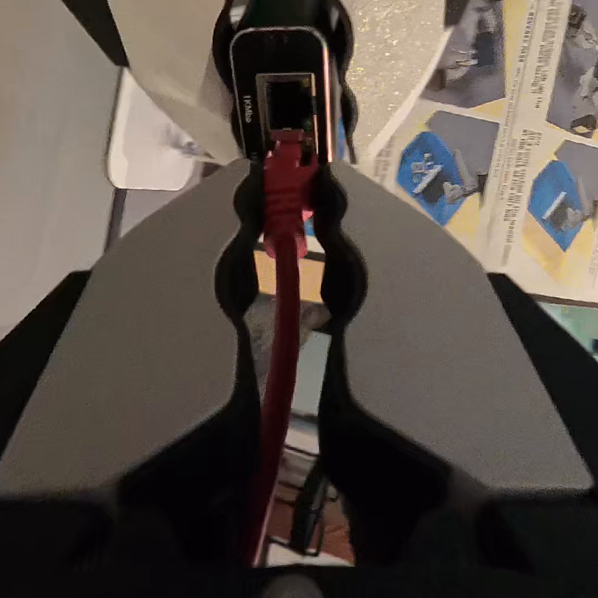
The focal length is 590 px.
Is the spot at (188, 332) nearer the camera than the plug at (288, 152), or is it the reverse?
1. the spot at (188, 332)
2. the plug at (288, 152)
1
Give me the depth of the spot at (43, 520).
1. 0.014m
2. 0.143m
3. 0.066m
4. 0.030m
3
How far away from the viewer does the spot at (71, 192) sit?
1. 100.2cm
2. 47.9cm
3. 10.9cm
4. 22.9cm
2
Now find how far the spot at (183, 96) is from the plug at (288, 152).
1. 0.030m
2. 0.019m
1
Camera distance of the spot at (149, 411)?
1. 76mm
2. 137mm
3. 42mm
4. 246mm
1
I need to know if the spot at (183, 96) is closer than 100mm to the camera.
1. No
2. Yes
1
